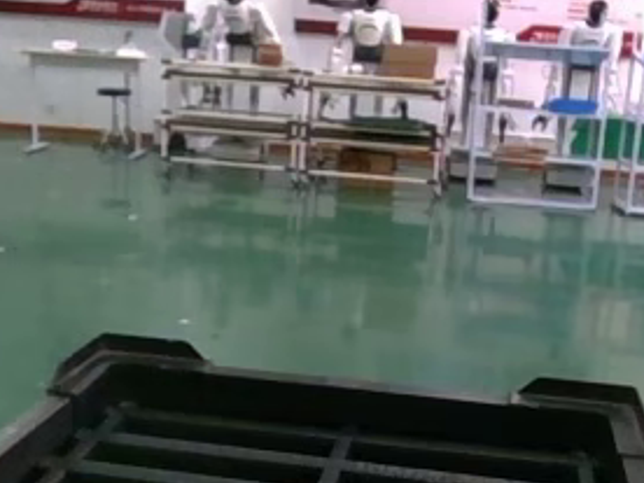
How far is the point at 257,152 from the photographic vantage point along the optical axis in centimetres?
683.2

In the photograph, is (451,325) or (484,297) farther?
(484,297)

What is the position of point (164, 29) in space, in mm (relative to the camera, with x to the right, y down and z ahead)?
(-1172, -1578, 7139)

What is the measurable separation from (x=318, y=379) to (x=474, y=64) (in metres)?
6.078

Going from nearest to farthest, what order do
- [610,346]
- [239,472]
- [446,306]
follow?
[239,472] → [610,346] → [446,306]

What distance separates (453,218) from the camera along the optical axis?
5.701m

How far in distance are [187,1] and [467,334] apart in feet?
14.770

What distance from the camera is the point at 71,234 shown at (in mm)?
4724

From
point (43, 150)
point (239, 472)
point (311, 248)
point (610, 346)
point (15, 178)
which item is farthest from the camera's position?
point (43, 150)

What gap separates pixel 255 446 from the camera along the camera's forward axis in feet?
1.771

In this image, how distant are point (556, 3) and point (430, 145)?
5.002ft

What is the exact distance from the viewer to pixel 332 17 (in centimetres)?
705.1

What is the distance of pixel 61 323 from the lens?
11.087 feet

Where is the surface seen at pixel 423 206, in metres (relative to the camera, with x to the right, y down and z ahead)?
(0.675, -0.223, 6.081)

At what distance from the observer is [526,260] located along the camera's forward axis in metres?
4.780

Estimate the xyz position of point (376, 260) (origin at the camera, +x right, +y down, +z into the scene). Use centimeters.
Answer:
(27.6, 9.9, 456.8)

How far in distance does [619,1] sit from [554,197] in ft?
5.163

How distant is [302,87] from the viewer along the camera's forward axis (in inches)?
254.98

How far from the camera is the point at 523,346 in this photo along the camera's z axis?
11.239 ft

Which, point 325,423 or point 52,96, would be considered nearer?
point 325,423

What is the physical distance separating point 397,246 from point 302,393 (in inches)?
171.34

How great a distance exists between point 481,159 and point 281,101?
150.2 cm

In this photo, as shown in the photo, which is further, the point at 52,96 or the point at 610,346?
the point at 52,96
